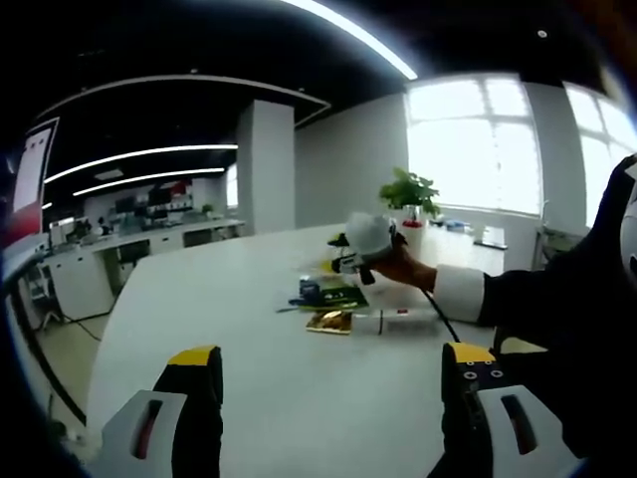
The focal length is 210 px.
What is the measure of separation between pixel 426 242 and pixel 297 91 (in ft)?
9.617

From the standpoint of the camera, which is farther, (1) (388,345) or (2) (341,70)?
(2) (341,70)

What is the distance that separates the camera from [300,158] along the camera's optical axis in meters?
3.912

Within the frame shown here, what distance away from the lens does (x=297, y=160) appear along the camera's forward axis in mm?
3996

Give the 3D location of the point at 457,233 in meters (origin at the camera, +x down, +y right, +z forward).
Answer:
(-0.106, 0.760, 1.084)

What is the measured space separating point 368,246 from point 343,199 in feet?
10.242

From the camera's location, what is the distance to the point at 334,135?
3.193 m

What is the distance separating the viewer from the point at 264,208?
285.9cm

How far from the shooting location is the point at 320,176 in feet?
11.808

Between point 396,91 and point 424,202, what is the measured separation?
2.365 m

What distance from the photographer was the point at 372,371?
0.669 ft

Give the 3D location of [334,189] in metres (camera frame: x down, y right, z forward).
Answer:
(-1.031, 0.101, 3.435)

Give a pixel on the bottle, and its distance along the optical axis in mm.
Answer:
[370, 235], 316 mm

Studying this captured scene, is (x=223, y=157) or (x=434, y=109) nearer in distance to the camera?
(x=434, y=109)

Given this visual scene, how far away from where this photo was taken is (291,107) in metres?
2.774

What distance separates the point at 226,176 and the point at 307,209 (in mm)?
2758

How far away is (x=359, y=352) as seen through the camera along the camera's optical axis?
0.239 metres

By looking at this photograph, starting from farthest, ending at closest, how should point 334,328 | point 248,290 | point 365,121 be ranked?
1. point 365,121
2. point 248,290
3. point 334,328
